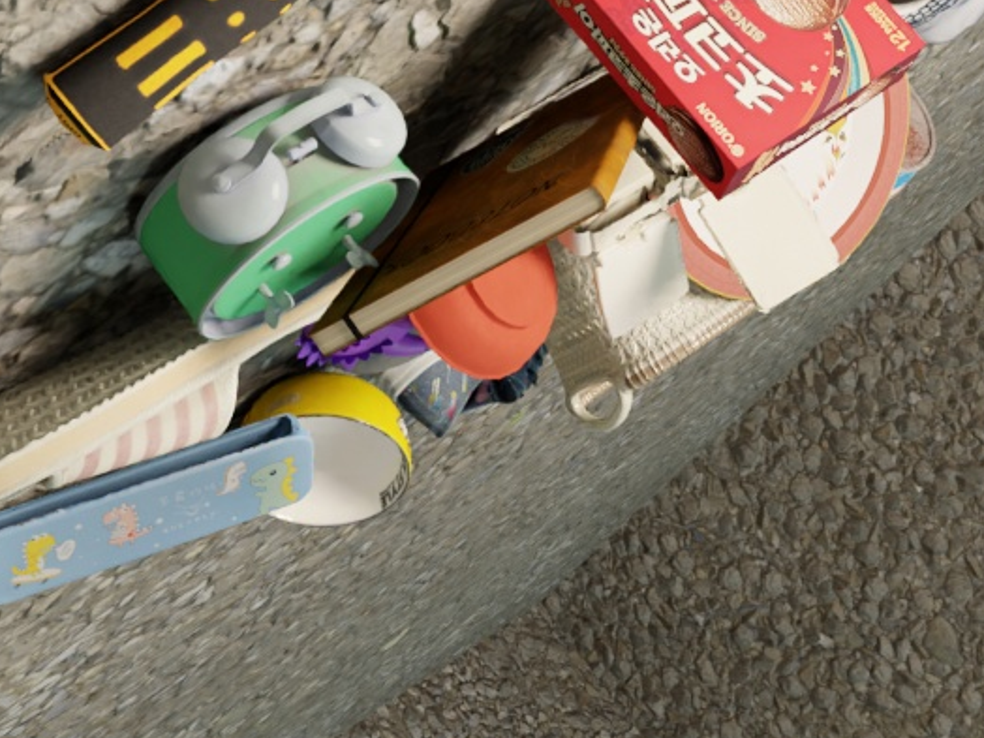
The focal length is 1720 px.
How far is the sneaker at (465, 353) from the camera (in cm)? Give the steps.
Edges: (374, 374), (556, 282)
Actual size across the view ≈ 16.0 cm
Size in the image = √((556 - 374)² + (374 - 282)²) = 204 px
Depth = focal length × actual size / size in the image = 1720 × 16.0 / 204 = 134.9 cm
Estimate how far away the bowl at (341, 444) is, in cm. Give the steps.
Edges: (240, 424), (404, 424)
Actual size across the view ≈ 11.0 cm
Size in the image = 404 - 240 = 164 px
Depth = focal length × actual size / size in the image = 1720 × 11.0 / 164 = 115.4 cm
